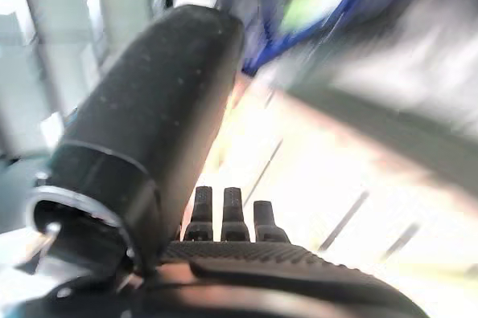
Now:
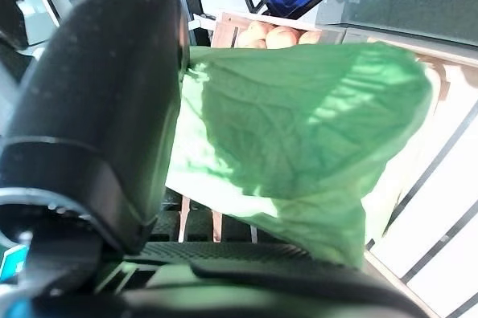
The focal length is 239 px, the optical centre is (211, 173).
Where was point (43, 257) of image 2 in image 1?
on the gripper
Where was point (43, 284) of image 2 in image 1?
moved
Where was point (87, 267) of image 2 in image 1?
on the gripper
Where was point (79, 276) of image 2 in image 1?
on the gripper
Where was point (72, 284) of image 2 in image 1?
on the gripper
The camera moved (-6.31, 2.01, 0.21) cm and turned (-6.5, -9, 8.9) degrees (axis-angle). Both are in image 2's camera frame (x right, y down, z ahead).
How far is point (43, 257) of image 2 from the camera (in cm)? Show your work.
Match in image 1: it moves with the camera, so can't triangulate
Estimated depth ≈ 5.0 cm
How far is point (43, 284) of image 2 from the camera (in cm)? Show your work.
Match in image 1: it moved, so can't triangulate
Estimated depth ≈ 4.9 cm
